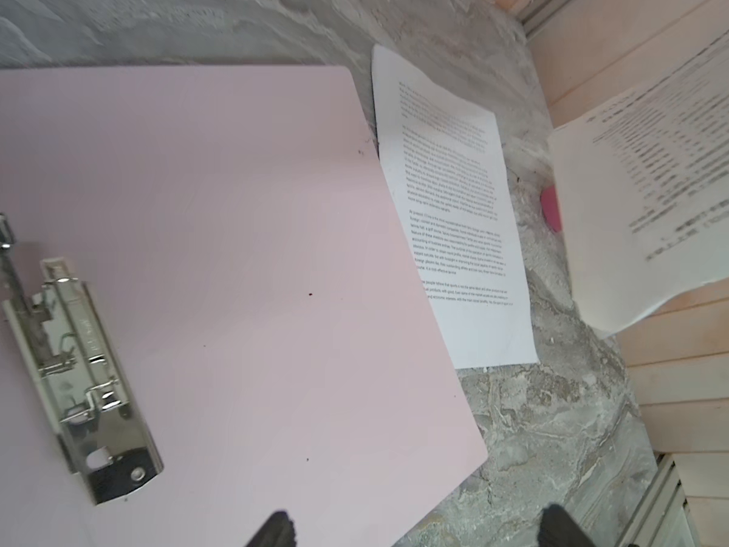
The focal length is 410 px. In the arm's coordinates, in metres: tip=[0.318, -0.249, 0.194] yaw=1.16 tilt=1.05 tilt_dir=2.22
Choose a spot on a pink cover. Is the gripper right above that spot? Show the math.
Pink cover: pixel (203, 185)
Going straight down, the gripper lands at: (197, 504)
Offset right in the image ≈ -0.032 m
Offset up in the image ≈ 0.171 m
Image right, in the arm's axes = (cos(yaw), sin(yaw)) = (cos(1.16), sin(1.16)) = (0.399, 0.917)
Image up, in the arm's axes = (-sin(yaw), cos(yaw)) = (-0.917, 0.399)
Move = offset right · image right + offset up · image up = -0.032 · (0.399, 0.917) + 0.171 · (-0.917, 0.399) = (-0.170, 0.039) m
Goal = tip + move = (0.318, -0.249) + (-0.170, 0.039) = (0.148, -0.210) m
Length of the move = √((-0.170)² + 0.039²) = 0.174 m
Lined up (within 0.02 m)? 0.174 ≥ 0.02, so no
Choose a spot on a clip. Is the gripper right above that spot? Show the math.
Clip: pixel (93, 416)
Going straight down, the gripper lands at: (197, 504)
Offset right in the image ≈ -0.054 m
Offset up in the image ≈ 0.037 m
Image right, in the arm's axes = (cos(yaw), sin(yaw)) = (cos(1.16), sin(1.16)) = (0.399, 0.917)
Image up, in the arm's axes = (-sin(yaw), cos(yaw)) = (-0.917, 0.399)
Move = offset right · image right + offset up · image up = -0.054 · (0.399, 0.917) + 0.037 · (-0.917, 0.399) = (-0.055, -0.035) m
Goal = tip + move = (0.318, -0.249) + (-0.055, -0.035) = (0.263, -0.284) m
Length of the move = √((-0.055)² + (-0.035)²) = 0.065 m
Lined up (within 0.02 m)? 0.065 ≥ 0.02, so no
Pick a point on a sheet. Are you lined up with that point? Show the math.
Sheet: pixel (441, 157)
Going straight down, the gripper lands at: (197, 504)
Offset right in the image ≈ 0.182 m
Offset up in the image ≈ 0.307 m
Image right, in the arm's axes = (cos(yaw), sin(yaw)) = (cos(1.16), sin(1.16)) = (0.399, 0.917)
Image up, in the arm's axes = (-sin(yaw), cos(yaw)) = (-0.917, 0.399)
Move = offset right · image right + offset up · image up = 0.182 · (0.399, 0.917) + 0.307 · (-0.917, 0.399) = (-0.209, 0.289) m
Goal = tip + move = (0.318, -0.249) + (-0.209, 0.289) = (0.109, 0.040) m
Length of the move = √((-0.209)² + 0.289²) = 0.357 m
Lined up (within 0.02 m)? 0.357 ≥ 0.02, so no
